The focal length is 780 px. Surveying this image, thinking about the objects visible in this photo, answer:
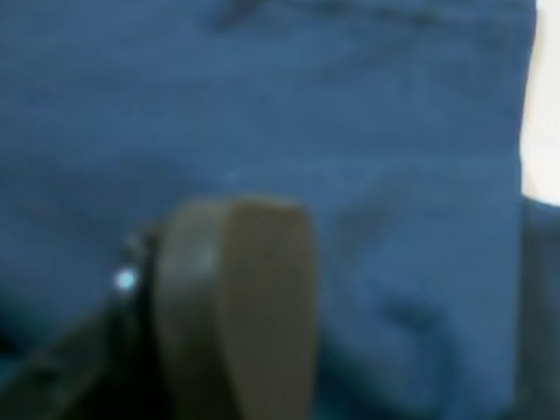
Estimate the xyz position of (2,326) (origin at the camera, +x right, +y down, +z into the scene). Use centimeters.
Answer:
(-5.6, 2.6, 18.4)

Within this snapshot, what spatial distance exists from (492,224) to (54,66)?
0.11m

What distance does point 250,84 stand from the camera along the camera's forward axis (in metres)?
0.21

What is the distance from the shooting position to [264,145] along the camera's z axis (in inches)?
8.11

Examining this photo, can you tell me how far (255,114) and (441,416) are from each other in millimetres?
91

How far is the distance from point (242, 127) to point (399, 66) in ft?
0.15

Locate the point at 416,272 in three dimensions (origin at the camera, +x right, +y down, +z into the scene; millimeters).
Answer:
(32, 14, 182)

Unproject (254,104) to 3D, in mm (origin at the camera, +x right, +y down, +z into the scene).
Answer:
(-5, -26, 211)

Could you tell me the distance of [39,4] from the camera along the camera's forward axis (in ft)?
0.73

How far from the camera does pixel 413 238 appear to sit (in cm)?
18.8

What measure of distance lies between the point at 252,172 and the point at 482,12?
0.08 metres

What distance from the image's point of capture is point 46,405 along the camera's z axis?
80mm

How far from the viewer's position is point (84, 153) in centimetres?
20.5

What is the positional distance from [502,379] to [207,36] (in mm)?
117

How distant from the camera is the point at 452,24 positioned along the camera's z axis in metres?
0.22

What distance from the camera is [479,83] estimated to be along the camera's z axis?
0.698 ft

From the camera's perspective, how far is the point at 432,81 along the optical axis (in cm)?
21.3
